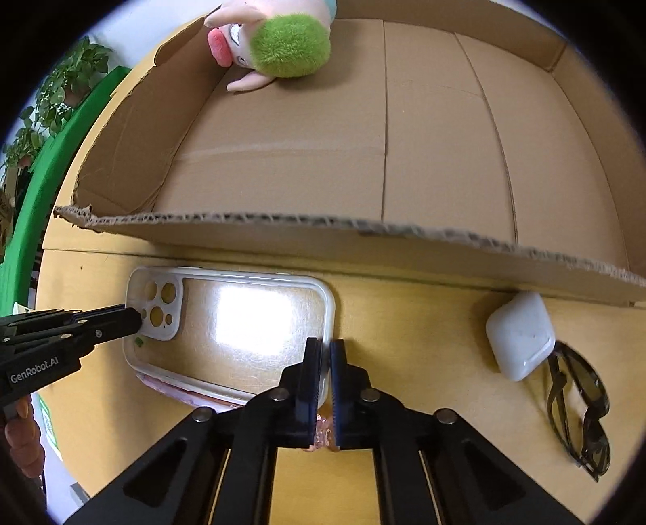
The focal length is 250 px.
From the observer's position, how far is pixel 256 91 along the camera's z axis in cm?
20.0

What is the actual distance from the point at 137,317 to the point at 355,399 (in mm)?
174

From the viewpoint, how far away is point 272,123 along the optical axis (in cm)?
18.6

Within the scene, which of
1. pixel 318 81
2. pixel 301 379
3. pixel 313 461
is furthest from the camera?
pixel 318 81

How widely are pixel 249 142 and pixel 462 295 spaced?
0.656ft

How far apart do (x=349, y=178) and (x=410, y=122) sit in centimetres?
7.2

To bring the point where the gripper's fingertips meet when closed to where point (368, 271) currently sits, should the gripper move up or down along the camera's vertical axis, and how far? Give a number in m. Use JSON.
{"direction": "up", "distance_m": 0.037}

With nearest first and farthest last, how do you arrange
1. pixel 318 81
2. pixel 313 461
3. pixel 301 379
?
pixel 301 379
pixel 313 461
pixel 318 81

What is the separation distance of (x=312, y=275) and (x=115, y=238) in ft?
0.75

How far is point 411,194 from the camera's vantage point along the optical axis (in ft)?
0.49

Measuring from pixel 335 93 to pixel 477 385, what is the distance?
25.5cm

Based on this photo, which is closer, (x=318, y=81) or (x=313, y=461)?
(x=313, y=461)

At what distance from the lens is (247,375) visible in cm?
14.7

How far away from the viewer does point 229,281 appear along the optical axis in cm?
15.9

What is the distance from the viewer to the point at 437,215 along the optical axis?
0.14 meters

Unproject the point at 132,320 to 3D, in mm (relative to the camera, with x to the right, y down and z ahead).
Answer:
(-148, 38, 147)

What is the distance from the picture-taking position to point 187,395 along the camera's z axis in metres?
0.15

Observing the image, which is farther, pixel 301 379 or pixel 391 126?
pixel 391 126

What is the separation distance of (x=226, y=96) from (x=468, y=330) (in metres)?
0.31

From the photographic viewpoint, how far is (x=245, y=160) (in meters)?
0.18

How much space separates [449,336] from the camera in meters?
0.13

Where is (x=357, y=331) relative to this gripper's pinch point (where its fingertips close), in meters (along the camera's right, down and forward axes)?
(0.018, -0.001, 0.014)

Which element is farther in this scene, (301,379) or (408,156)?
(408,156)

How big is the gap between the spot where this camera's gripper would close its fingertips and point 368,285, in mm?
41

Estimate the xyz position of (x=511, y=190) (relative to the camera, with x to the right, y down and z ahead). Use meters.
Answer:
(0.135, -0.059, 0.135)

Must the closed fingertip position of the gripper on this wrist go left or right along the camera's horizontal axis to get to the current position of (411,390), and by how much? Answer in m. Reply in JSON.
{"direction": "right", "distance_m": 0.051}

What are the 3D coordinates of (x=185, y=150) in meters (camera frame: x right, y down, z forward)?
(-0.141, -0.122, 0.199)
